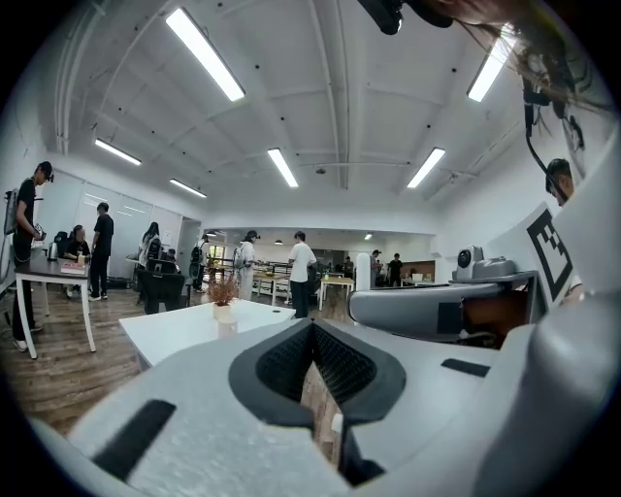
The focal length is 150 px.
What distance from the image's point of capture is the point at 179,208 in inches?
148.00

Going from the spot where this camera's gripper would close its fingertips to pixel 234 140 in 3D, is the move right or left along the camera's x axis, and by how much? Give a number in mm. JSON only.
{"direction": "left", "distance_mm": 1755}

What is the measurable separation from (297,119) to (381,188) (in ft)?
9.57

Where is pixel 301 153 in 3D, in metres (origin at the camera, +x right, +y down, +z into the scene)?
(-0.230, -2.177, 3.044)

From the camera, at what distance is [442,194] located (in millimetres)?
3141

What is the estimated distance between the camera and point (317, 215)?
4.09 meters

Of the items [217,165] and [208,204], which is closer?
[217,165]

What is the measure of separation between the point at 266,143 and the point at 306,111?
1252mm

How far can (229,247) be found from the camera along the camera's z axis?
561.8 centimetres

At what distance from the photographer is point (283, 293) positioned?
4.31 metres

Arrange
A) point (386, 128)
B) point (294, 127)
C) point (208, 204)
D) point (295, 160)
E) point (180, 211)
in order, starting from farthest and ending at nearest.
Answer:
point (208, 204)
point (180, 211)
point (295, 160)
point (294, 127)
point (386, 128)

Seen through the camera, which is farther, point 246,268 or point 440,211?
point 440,211

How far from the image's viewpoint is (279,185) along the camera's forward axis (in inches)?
172.47

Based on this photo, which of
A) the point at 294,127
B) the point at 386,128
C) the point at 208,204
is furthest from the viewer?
the point at 208,204

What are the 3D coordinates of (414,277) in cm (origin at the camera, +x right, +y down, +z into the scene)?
(345.0, 97.5, 425.3)

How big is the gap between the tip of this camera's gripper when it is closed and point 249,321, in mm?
839

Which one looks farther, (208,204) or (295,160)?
(208,204)

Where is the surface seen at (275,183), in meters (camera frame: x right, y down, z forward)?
(-1.160, -2.058, 4.415)

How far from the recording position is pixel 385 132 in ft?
6.81

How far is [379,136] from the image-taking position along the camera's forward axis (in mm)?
2193

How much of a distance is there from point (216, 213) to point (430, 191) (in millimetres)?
6939

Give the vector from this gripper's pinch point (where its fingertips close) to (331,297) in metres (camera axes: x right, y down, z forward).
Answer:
(0.648, 1.568, 4.510)

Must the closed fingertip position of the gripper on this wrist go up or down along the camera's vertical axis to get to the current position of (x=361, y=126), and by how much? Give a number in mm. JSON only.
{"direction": "up", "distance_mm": 2047}

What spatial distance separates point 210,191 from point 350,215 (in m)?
5.20

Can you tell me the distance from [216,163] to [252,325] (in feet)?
15.03

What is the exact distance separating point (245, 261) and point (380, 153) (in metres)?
3.51

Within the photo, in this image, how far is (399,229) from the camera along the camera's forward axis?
3.66 m
